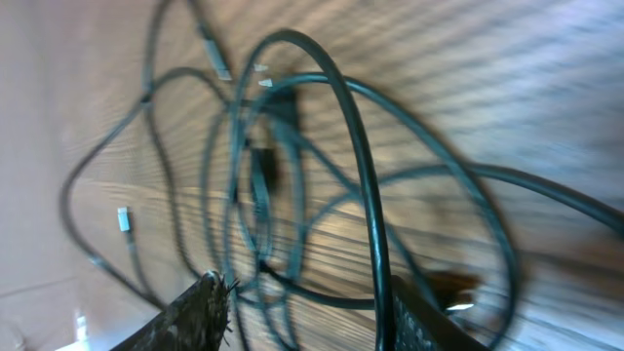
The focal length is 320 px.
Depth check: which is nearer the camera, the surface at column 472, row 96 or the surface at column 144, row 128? the surface at column 472, row 96
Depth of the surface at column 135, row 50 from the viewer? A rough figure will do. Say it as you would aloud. twelve inches
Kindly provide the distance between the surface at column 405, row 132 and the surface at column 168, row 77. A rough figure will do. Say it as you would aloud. nine inches
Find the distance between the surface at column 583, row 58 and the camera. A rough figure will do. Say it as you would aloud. three inches
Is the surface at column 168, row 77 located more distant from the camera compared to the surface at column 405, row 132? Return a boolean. true
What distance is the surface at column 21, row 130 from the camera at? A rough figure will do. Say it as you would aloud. twenty-six inches
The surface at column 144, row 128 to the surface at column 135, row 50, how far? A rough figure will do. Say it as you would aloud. three inches
